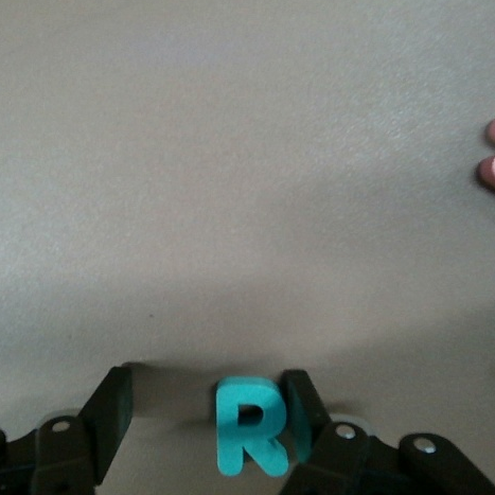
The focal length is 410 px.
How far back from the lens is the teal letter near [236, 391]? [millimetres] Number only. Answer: 143
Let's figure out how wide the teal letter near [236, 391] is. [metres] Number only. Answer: 0.023
